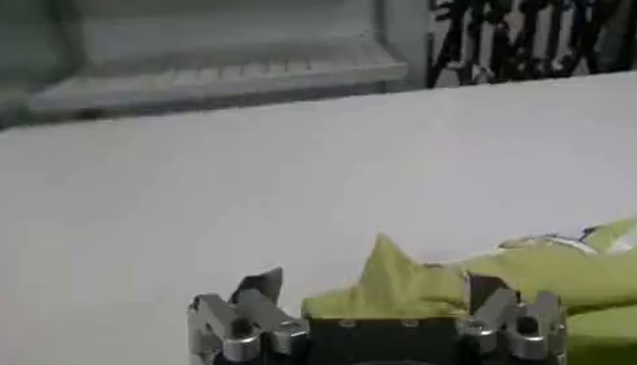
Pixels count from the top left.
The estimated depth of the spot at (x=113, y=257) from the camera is 34.3 cm.
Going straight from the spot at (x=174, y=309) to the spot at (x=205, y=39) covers 113.6 cm.
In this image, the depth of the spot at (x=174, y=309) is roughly 28.7 cm.
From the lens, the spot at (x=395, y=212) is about 36.8 cm away.
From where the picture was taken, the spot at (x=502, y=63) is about 111.7 cm away.
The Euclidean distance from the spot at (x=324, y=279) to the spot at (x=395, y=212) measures 10.0 cm.
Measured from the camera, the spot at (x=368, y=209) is 37.6 cm away.
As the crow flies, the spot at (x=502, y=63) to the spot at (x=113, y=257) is 107.8 cm.
